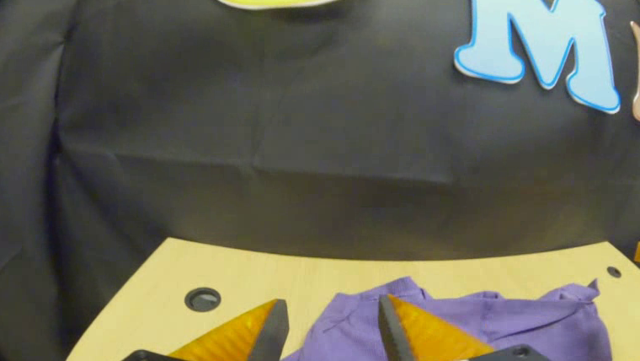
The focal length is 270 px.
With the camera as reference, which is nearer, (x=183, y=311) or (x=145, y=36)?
(x=183, y=311)

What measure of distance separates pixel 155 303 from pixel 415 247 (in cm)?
47.4

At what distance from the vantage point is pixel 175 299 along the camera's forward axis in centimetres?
35.0

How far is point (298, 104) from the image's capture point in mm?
407

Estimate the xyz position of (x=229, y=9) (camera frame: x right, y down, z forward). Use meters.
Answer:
(-0.167, -0.346, 0.371)

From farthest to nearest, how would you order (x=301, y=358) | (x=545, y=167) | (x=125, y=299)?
(x=545, y=167)
(x=125, y=299)
(x=301, y=358)

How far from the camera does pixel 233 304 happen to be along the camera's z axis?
0.36m

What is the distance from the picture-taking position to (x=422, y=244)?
466mm

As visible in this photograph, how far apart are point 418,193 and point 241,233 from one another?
341 millimetres

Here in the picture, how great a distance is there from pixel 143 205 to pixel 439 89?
660 mm

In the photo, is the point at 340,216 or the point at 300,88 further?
the point at 340,216

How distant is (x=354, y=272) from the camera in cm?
46.0

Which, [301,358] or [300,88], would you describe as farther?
[300,88]

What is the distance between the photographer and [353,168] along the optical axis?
425 millimetres

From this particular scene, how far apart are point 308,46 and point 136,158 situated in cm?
44.1

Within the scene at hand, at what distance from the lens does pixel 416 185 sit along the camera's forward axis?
0.42 m

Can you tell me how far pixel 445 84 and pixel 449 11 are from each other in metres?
0.15

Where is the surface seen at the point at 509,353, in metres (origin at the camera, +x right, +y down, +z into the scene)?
(0.066, 0.070, 0.057)

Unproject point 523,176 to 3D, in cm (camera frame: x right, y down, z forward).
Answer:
(36.5, -0.7, 38.4)

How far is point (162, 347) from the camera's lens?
248 mm

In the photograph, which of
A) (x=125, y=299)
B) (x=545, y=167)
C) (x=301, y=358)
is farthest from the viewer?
(x=545, y=167)

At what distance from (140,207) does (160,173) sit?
0.14 metres

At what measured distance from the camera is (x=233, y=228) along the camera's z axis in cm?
50.5
